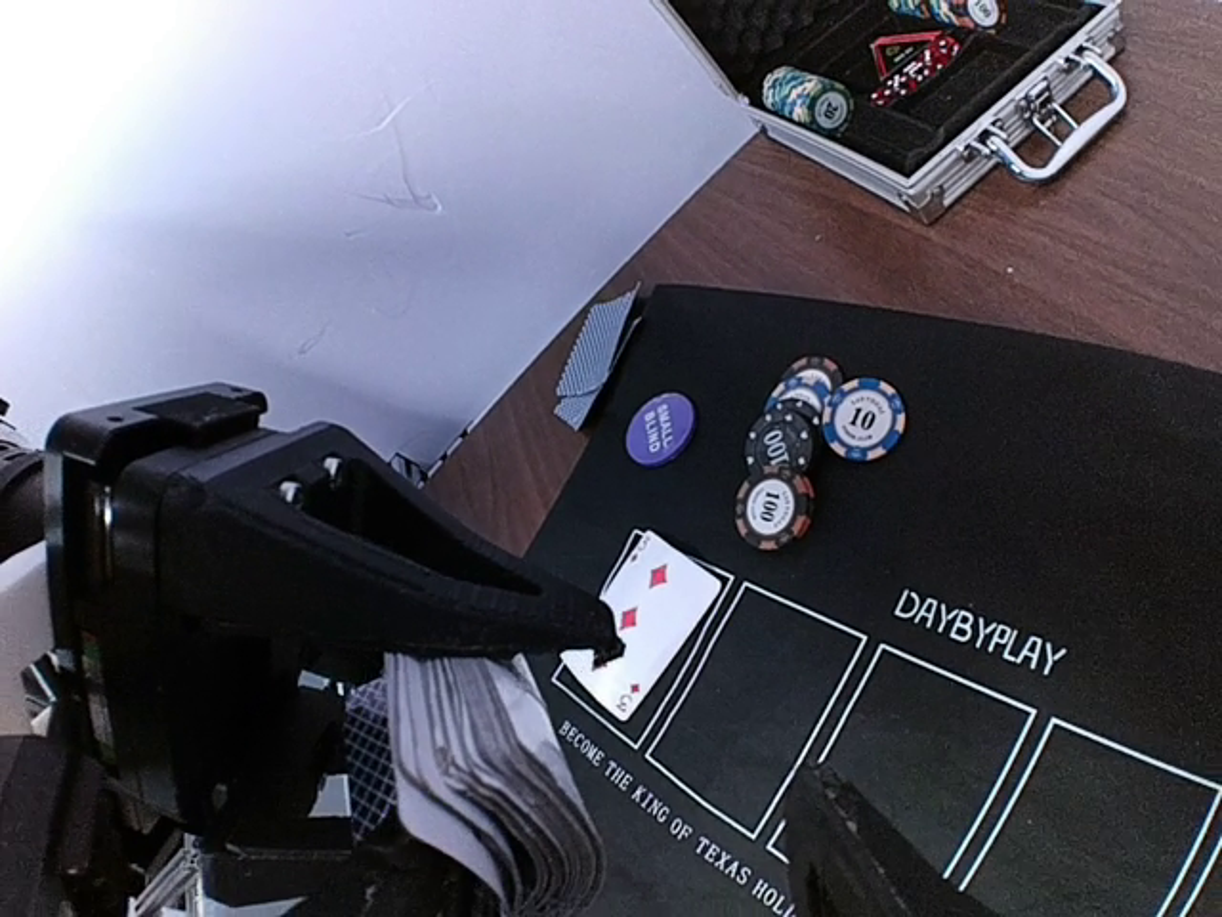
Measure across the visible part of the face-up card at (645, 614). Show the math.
Physical size ≈ 8.4 cm
Edge pixels: (591, 690), (686, 557)
Apparent size = √((686 − 591)² + (690 − 557)²) = 163 px
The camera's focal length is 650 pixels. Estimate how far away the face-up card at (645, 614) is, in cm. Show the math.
Distance = focal length × physical size / apparent size = 650 × 8.4 / 163 = 33.5 cm
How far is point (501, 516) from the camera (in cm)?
45.2
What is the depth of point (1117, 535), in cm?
18.8
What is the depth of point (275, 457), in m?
0.105
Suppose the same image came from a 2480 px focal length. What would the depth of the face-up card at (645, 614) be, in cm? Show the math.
Distance = focal length × physical size / apparent size = 2480 × 8.4 / 163 = 127.8 cm
